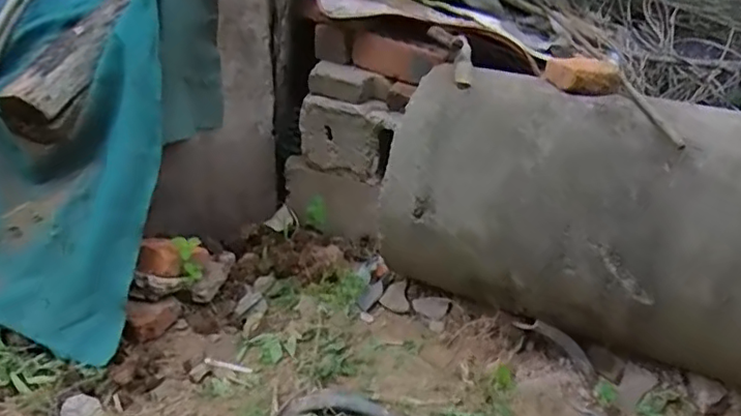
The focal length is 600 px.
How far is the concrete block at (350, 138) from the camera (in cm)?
148.7
